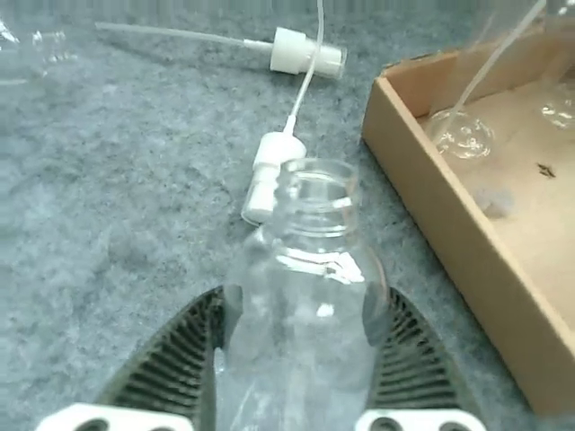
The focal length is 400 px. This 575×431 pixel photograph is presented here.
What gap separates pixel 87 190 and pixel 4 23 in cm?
14.1

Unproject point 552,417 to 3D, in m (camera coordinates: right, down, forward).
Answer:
(0.101, 0.080, 0.160)

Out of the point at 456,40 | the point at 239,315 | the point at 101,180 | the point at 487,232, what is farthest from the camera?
the point at 456,40

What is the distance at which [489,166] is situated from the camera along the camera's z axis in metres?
0.215

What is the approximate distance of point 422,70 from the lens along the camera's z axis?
0.197m

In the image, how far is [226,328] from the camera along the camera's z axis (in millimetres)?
108

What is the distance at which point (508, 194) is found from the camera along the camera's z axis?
0.205 m

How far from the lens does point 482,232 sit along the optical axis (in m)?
0.151

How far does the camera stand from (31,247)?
181 mm

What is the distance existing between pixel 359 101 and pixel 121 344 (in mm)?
173

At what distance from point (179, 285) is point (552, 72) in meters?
0.246

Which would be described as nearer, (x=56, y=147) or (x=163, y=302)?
(x=163, y=302)

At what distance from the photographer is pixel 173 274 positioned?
0.588 ft

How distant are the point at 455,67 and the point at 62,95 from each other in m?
0.208

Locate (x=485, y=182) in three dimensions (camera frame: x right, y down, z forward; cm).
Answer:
(9.7, -1.7, 21.0)

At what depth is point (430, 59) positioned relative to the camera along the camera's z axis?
0.195 meters

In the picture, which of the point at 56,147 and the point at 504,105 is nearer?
the point at 56,147

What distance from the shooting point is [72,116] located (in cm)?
21.5

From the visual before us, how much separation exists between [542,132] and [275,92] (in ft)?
0.498

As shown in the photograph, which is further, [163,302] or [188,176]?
[188,176]

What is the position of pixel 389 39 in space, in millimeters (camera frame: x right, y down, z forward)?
(58, -113, 259)

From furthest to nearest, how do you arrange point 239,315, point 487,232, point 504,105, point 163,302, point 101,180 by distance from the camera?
point 504,105, point 101,180, point 163,302, point 487,232, point 239,315
